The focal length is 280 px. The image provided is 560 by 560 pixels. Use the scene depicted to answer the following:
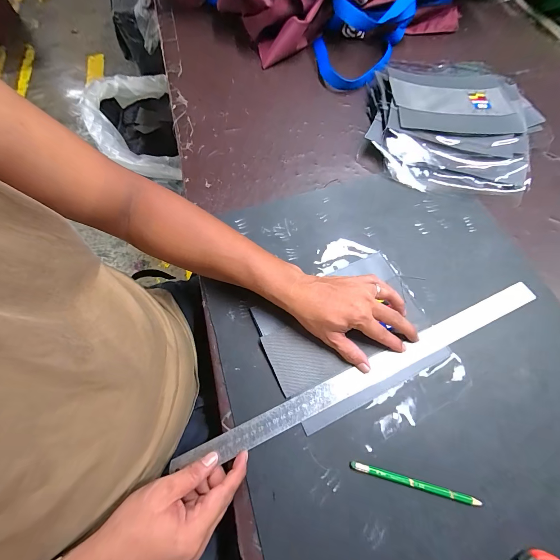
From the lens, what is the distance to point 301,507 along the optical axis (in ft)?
0.992

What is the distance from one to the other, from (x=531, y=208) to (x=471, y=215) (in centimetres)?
9.8

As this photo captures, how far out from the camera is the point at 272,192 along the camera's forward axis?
49.1cm

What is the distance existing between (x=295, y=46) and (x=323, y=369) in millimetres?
682

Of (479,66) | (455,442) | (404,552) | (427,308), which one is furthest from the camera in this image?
(479,66)

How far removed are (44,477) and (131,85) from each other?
121.2 cm

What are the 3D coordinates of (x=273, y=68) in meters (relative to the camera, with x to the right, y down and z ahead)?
(-0.016, -0.492, 0.643)

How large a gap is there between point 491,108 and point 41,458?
0.781 meters

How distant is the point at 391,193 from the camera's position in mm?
477

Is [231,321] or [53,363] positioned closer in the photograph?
[53,363]

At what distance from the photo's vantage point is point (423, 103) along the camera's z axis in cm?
49.8

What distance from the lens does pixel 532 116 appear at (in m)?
0.505

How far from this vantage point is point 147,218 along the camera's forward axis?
1.131 ft

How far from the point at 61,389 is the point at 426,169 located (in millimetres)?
575

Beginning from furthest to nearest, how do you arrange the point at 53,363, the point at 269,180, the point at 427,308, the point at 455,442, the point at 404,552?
the point at 269,180
the point at 427,308
the point at 455,442
the point at 404,552
the point at 53,363

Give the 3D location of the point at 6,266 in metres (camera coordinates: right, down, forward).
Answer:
(-0.198, -0.010, 0.200)

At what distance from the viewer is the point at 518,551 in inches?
11.01

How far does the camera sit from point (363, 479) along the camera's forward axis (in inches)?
12.16

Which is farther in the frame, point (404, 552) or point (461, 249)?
point (461, 249)

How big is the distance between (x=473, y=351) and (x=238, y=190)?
43.8 centimetres

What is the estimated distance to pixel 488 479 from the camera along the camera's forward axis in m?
0.307

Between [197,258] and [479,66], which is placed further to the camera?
[479,66]

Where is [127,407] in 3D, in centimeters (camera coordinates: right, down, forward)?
(-14.7, 12.3, 26.6)
